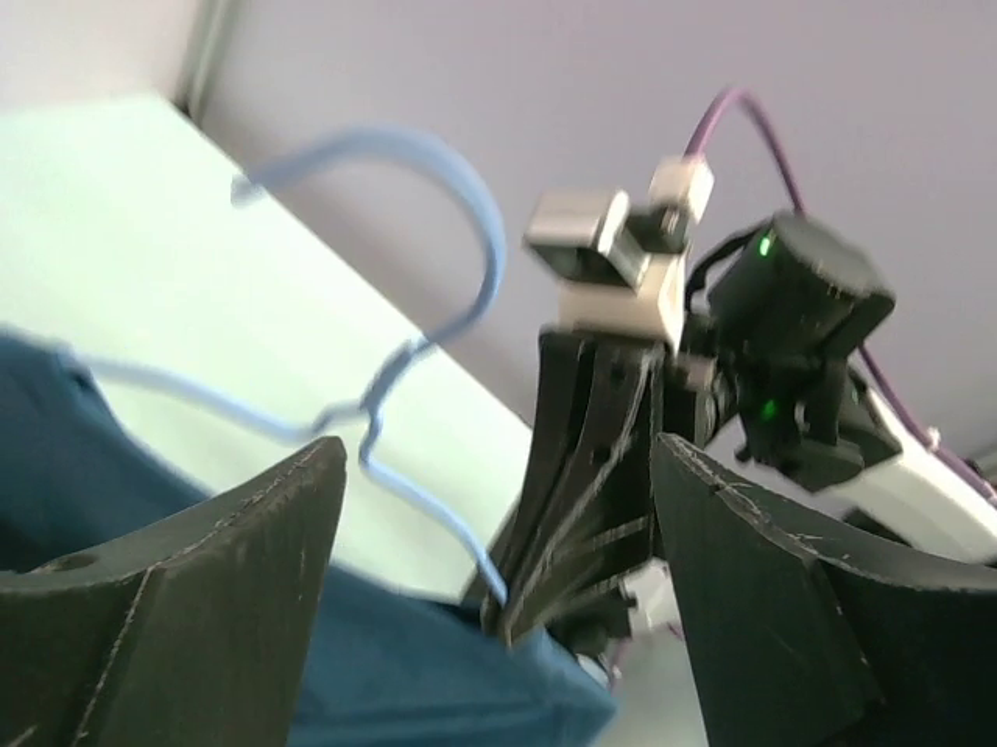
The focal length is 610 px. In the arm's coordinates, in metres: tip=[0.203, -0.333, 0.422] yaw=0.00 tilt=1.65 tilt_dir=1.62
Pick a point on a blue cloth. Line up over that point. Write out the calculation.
Blue cloth: pixel (402, 669)
Where the gripper would land: below the picture
Offset right in the picture: about 0.051 m
Offset up in the picture: about 0.004 m
Picture right, in the arm's axes = (cos(yaw), sin(yaw)) = (cos(0.00), sin(0.00)) = (1.000, 0.000)
Picture up, in the arm's axes = (-sin(yaw), cos(yaw)) = (0.000, 1.000)
Move = offset right * picture right + offset up * picture up = 0.051 * (1.000, 0.000) + 0.004 * (0.000, 1.000) = (0.051, 0.004) m
Goal = tip + move = (0.203, -0.333) + (0.051, 0.004) = (0.254, -0.329) m
Distance to move = sqrt(0.051^2 + 0.004^2) = 0.051 m
Lined up to begin with (within 0.02 m)? 0.051 >= 0.02, so no
